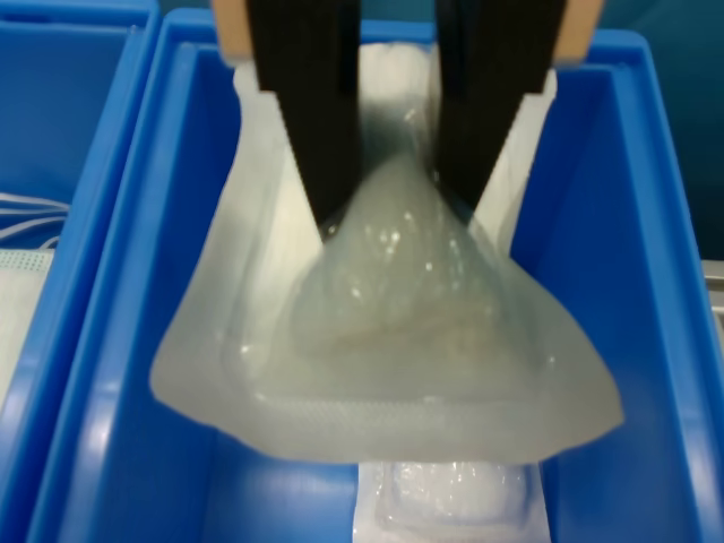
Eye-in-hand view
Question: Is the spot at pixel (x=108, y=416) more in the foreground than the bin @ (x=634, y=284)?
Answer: yes

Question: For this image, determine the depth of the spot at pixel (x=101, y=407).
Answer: The camera sees the spot at pixel (x=101, y=407) at a depth of 15.4 centimeters.

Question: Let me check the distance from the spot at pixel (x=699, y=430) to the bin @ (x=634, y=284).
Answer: The distance of the spot at pixel (x=699, y=430) from the bin @ (x=634, y=284) is about 4.3 centimeters.

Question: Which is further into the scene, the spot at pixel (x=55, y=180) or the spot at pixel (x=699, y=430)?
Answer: Seen from the camera, of the spot at pixel (x=55, y=180) and the spot at pixel (x=699, y=430) the further one is the spot at pixel (x=55, y=180).

